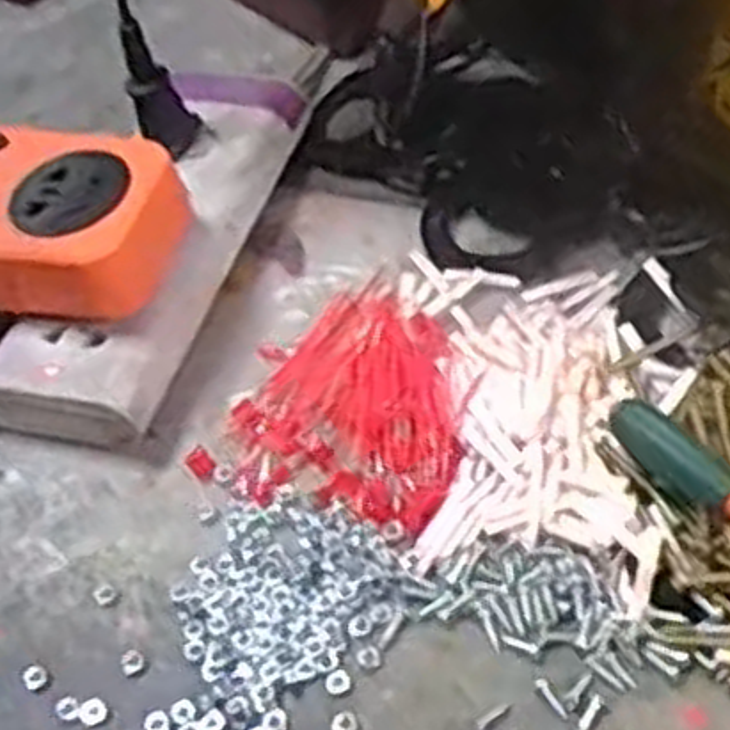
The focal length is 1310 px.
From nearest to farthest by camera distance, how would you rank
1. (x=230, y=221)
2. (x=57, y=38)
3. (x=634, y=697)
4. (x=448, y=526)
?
(x=634, y=697) < (x=448, y=526) < (x=230, y=221) < (x=57, y=38)

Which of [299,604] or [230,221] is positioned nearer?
[299,604]

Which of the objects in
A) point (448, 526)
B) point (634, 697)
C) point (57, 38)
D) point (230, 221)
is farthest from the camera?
point (57, 38)

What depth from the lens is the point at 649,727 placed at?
1.239 feet

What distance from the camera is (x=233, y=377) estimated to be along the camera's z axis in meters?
0.482

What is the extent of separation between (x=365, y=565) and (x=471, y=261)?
139 mm

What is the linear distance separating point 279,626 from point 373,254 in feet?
0.530

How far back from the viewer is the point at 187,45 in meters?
0.608

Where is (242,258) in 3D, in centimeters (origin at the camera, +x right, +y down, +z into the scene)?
(-4.7, -4.1, 51.2)

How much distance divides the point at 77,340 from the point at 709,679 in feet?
0.785

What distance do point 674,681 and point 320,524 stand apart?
4.91 inches

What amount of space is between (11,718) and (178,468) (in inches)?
3.87

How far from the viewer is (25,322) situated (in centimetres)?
46.9

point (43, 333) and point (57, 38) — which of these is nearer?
point (43, 333)

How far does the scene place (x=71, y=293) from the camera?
0.454m

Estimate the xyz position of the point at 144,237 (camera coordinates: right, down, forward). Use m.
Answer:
(-0.074, -0.043, 0.455)

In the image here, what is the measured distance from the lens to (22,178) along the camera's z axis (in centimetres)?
47.1

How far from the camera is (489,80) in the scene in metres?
0.551

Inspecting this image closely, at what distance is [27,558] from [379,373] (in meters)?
0.131

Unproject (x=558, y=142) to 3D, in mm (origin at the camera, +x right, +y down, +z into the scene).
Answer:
(78, -89, 525)

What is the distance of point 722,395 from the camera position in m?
0.440

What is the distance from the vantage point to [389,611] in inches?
16.16

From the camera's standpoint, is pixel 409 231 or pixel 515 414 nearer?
pixel 515 414
